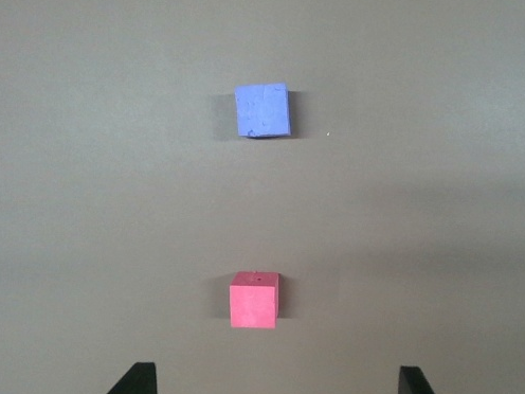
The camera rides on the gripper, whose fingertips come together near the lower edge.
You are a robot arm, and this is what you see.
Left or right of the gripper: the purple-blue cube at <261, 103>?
Left.
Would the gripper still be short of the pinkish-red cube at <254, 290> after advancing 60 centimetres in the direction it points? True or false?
False.
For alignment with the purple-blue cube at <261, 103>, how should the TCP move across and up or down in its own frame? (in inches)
Left by 1.6 inches / up by 7.5 inches.
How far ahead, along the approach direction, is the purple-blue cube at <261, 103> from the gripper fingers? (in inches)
Around 13.6 inches.
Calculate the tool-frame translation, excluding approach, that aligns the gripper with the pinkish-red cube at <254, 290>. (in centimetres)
Left by 5.5 centimetres / down by 4.4 centimetres.
